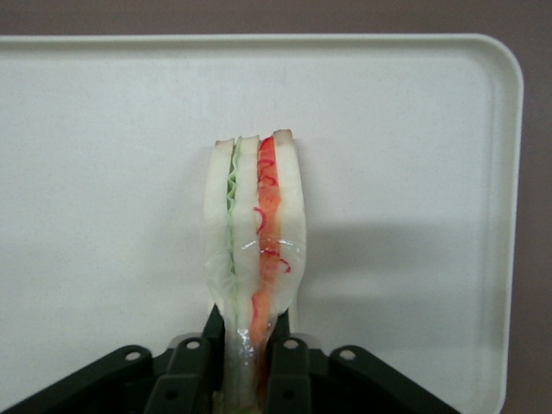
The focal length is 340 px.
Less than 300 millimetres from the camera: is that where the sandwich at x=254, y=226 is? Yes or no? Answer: Yes.
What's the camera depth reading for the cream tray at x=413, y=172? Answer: The image puts the cream tray at x=413, y=172 at a depth of 213 millimetres.
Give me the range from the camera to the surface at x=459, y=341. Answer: The distance between the camera and the surface at x=459, y=341 comes out to 226 millimetres.
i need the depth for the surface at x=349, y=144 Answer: The surface at x=349, y=144 has a depth from the camera of 210 millimetres.
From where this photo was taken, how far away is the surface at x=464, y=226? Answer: The camera depth at the surface at x=464, y=226 is 218 millimetres.
